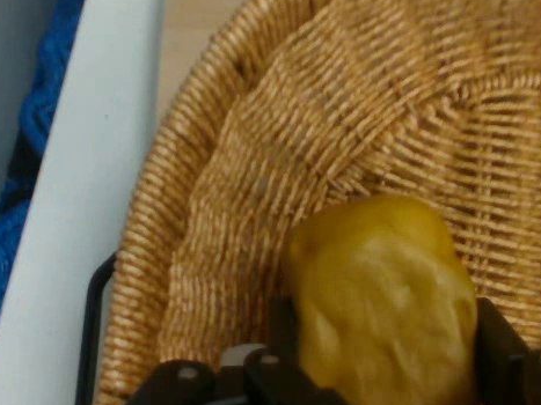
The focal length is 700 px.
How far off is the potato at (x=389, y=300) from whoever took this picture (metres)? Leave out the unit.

0.16

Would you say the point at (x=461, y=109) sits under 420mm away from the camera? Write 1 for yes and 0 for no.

1

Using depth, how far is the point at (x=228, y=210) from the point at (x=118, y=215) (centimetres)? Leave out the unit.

7

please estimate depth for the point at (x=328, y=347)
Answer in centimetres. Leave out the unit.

16

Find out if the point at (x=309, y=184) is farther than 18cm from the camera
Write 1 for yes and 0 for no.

1

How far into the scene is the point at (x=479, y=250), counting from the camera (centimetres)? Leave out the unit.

23

